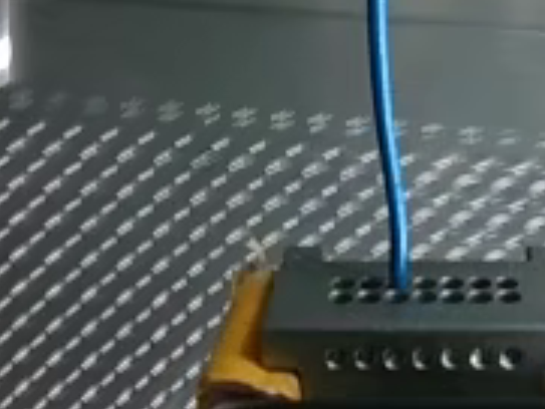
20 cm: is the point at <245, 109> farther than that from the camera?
Yep.
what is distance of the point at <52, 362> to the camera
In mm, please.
In camera coordinates, the point at <52, 362> has a depth of 545 mm.
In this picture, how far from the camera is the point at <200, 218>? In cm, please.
The camera sees the point at <200, 218> at a depth of 50.2 cm.
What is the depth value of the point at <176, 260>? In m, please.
From the viewpoint of this photo, the point at <176, 260> is 0.512 m away.
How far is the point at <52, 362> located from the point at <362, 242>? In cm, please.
Measured in 3D, the distance from the point at <52, 362> to the point at <362, 242> is 19.4 cm.
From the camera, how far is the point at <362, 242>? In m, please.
Along the camera's viewing axis, the point at <362, 242> is 0.486 m out.
